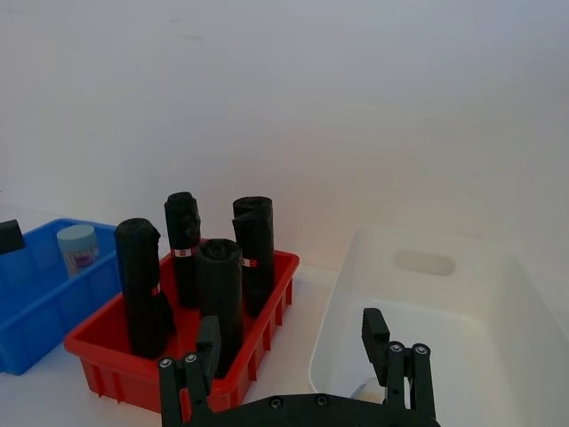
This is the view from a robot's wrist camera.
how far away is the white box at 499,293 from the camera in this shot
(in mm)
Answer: 425 mm.
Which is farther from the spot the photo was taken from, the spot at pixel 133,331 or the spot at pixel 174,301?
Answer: The spot at pixel 174,301.
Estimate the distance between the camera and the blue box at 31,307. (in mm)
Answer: 376 mm.
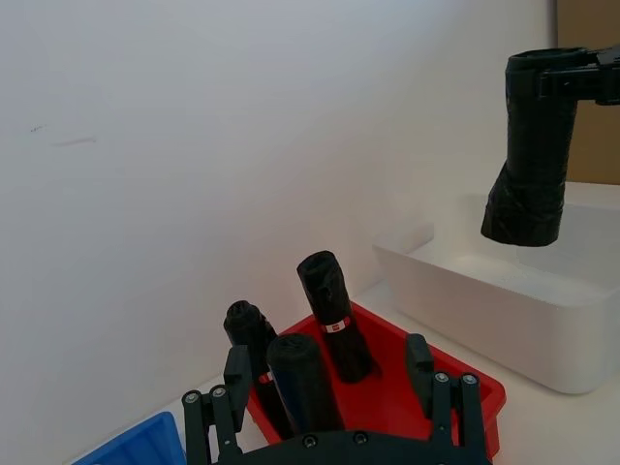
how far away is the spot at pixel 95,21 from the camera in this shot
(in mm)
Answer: 405 mm.
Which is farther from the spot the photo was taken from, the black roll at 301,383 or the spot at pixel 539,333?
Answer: The spot at pixel 539,333.
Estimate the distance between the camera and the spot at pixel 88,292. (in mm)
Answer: 441 mm.
